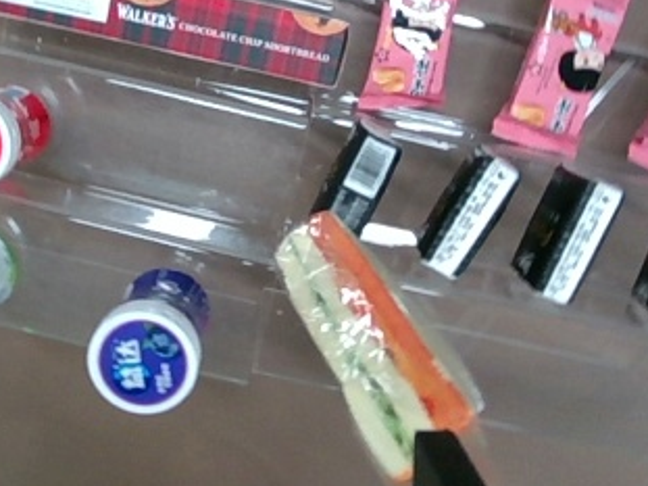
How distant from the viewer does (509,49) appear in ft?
1.947

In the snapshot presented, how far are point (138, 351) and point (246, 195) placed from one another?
0.232 m

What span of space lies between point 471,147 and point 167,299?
287mm

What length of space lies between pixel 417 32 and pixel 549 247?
159mm

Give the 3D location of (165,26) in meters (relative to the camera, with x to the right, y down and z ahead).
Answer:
(-0.096, -0.132, 0.473)

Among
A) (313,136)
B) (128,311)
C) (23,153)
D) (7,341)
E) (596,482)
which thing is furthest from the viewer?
(596,482)

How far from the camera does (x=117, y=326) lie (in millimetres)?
392

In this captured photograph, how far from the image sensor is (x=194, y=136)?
59.3cm

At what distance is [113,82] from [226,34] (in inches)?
5.63

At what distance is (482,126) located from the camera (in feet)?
1.990

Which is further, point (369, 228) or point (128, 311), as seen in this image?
point (369, 228)

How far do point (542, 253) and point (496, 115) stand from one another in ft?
0.364

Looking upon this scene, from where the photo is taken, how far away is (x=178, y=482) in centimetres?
67.4

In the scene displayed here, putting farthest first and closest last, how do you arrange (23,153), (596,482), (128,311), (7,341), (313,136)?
(596,482) > (7,341) > (313,136) > (23,153) > (128,311)

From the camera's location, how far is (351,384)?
0.411 m

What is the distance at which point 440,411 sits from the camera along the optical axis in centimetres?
39.4

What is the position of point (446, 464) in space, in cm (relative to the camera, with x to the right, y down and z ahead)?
(1.8, 3.3, 12.9)

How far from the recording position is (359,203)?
0.473m

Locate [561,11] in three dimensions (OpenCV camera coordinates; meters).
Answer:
(0.152, -0.150, 0.524)

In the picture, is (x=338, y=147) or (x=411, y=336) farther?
(x=338, y=147)

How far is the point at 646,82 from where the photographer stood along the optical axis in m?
0.604

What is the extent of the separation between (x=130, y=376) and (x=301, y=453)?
30.2 cm

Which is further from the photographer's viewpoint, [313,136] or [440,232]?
[313,136]
